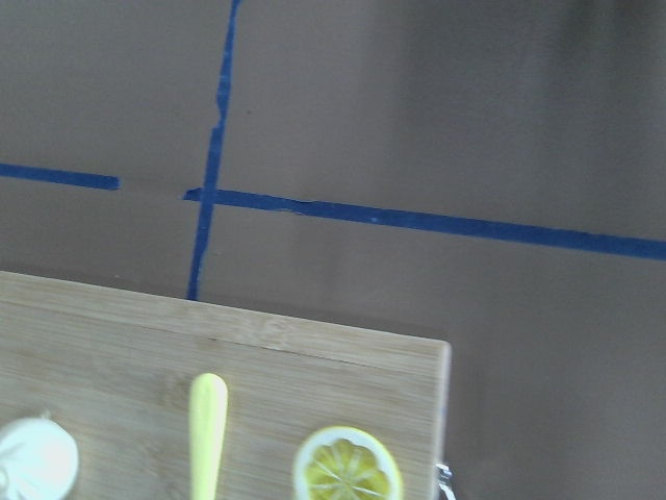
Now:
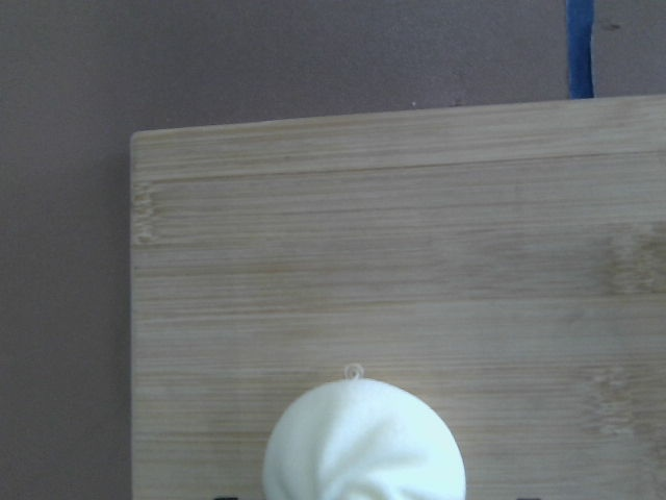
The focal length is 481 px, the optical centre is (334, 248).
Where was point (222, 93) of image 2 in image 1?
[34, 250]
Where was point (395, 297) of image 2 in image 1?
[72, 381]
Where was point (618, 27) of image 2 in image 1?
[215, 254]
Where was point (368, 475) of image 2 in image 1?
[5, 463]
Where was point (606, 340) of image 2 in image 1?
[153, 426]
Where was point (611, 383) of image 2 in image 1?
[152, 449]
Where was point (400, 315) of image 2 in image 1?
[72, 391]
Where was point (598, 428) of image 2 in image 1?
[143, 469]
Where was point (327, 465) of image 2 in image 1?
out of view
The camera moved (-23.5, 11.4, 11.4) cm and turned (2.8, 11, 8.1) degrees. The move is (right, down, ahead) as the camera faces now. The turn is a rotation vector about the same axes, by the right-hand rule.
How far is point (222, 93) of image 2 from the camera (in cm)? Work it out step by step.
Match in image 1: (34, 250)
Lens distortion: small
Without the rotation = (34, 250) rotated by (-2.8, -11, -8.1) degrees = (-109, 332)
Shift in x = -109 - 222 = -331 px
Pixels from centre = -109 - 334 = -443 px
Depth = (focal length · move right - pixels from centre · move ahead) / shift = (481 · (-23.5) - (-443) · 11.4) / (-331) = (-11303.5 - (-5050.2)) / (-331) = -6253.3 / (-331) = 18.9 cm
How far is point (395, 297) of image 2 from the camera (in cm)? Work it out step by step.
Match in image 1: (72, 381)
Lens distortion: small
Without the rotation = (72, 381) rotated by (-2.8, -11, -8.1) degrees = (-42, 475)
Shift in x = -42 - 395 = -437 px
Pixels from centre = -42 - 334 = -376 px
Depth = (focal length · move right - pixels from centre · move ahead) / shift = (481 · (-23.5) - (-376) · 11.4) / (-437) = (-11303.5 - (-4286.4)) / (-437) = -7017.1 / (-437) = 16.1 cm
